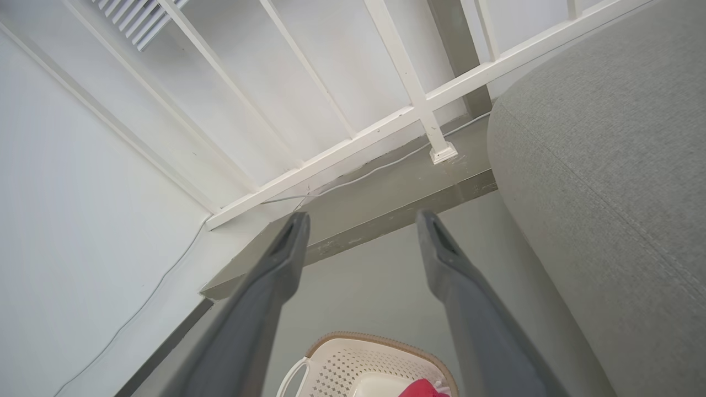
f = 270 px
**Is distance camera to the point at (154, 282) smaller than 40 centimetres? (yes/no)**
No.

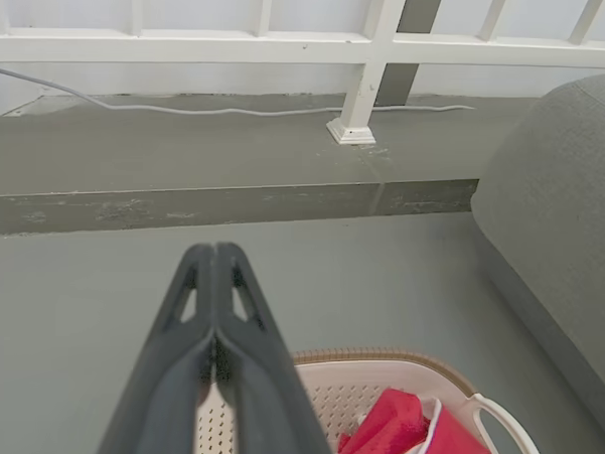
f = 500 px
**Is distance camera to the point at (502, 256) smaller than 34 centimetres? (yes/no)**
No.

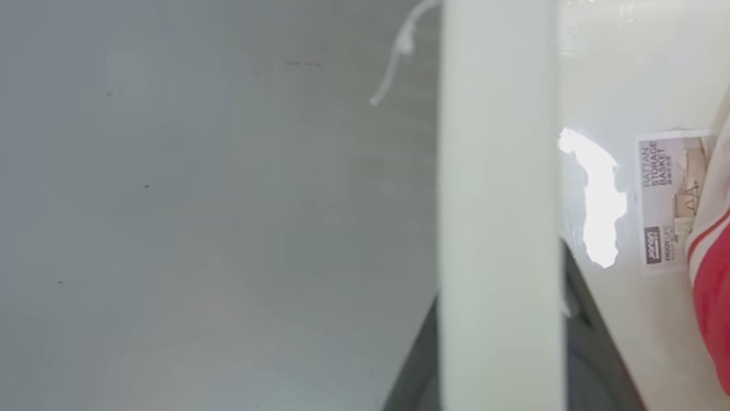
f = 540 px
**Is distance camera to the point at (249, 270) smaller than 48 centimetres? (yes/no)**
Yes.

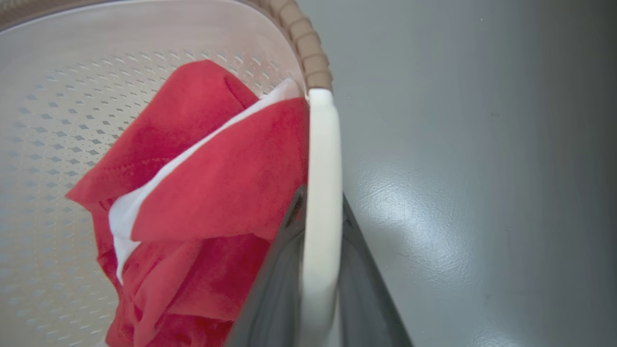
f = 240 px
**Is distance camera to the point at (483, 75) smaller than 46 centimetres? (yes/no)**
Yes.

